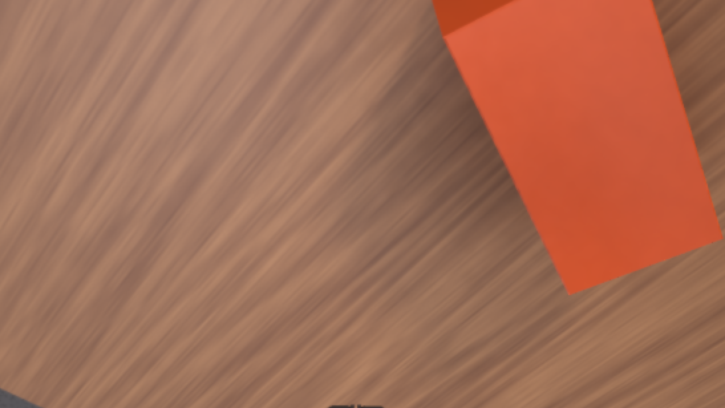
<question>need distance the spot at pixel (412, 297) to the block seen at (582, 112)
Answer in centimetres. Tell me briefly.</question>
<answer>Approximately 10.3 cm.</answer>
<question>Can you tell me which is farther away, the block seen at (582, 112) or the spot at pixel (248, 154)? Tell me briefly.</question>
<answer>The spot at pixel (248, 154) is further away.</answer>
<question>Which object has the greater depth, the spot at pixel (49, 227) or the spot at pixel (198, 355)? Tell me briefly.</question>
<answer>The spot at pixel (198, 355), I'd say.</answer>
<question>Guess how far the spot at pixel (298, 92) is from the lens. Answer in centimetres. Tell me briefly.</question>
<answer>18.5 cm.</answer>
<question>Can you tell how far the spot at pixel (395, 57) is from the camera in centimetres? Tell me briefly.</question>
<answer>Looks like 17.9 cm.</answer>
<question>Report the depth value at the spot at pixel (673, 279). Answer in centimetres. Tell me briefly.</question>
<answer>I'd estimate 22.1 cm.</answer>
